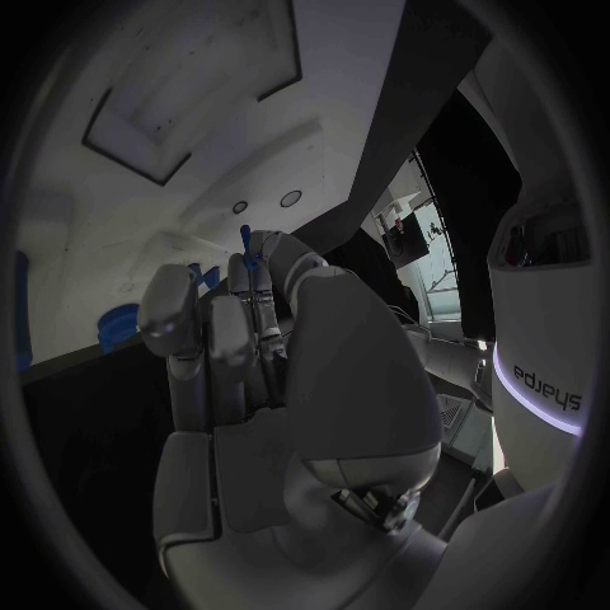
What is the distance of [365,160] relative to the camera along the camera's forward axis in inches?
6.12

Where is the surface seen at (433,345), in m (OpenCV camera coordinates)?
(0.418, 0.102, 0.434)

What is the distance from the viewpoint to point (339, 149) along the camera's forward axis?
0.390ft

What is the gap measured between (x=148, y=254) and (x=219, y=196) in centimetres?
6.8

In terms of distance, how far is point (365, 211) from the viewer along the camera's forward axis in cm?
37.1

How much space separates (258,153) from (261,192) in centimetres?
3.7

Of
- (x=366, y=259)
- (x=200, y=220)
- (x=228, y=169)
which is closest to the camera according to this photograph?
(x=228, y=169)

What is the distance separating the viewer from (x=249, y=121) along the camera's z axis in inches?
2.44

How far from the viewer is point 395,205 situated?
4.634ft

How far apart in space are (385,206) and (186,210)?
170.3 cm

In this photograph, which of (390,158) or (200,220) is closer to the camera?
(200,220)

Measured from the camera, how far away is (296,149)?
0.097 metres

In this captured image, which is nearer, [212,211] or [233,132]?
[233,132]

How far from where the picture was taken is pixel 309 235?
1.046ft

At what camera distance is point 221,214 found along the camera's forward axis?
4.64 inches

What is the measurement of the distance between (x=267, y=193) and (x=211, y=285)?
0.390 feet

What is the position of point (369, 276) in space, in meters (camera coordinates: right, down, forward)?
(0.604, -0.197, 1.427)
